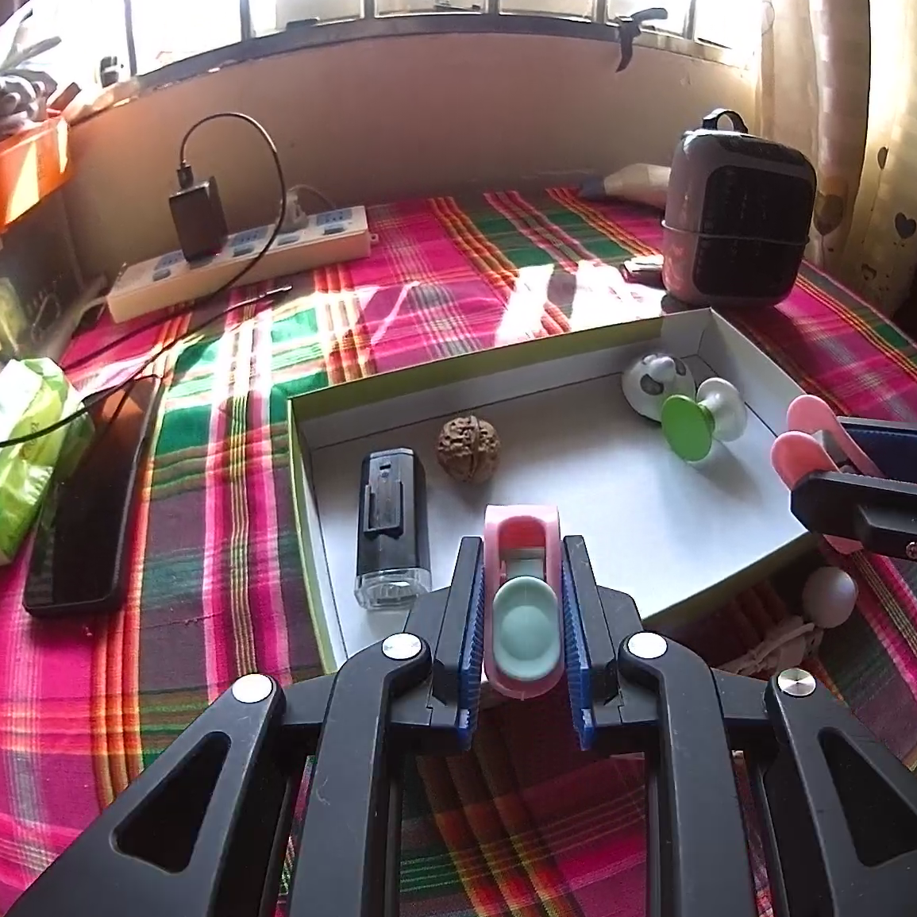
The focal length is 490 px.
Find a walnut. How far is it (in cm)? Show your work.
Pixel: (470, 448)
Edges: (464, 482), (472, 414)
Size in the image = √((472 - 464)² + (482 - 414)²) = 68 px
Actual size ≈ 3.0 cm
Depth = focal length × actual size / size in the image = 490 × 3.0 / 68 = 21.6 cm
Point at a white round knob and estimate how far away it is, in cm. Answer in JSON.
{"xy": [831, 595], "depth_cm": 15.8}
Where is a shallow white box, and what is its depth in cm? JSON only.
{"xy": [752, 356], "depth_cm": 24.9}
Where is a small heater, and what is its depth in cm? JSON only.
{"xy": [740, 206], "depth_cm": 28.2}
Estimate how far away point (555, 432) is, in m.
0.241
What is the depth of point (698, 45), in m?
0.486
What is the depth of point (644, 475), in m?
0.225
